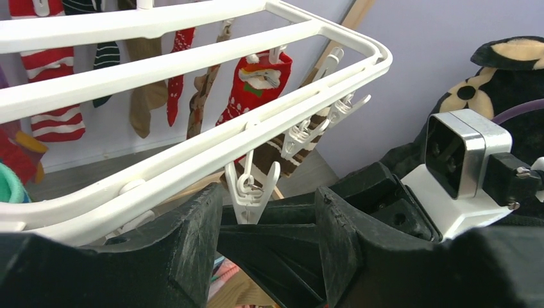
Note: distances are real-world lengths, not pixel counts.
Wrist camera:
direct distance point (510, 291)–point (122, 56)	21 inches
measured distance point (249, 253) to point (144, 69)	5 inches
point (95, 221) depth (from camera)	4 inches
range to point (122, 56)	18 inches
point (249, 253) depth	7 inches
point (144, 69) camera distance	7 inches
point (95, 221) to point (120, 46) straight line	17 inches
point (120, 46) camera range	18 inches
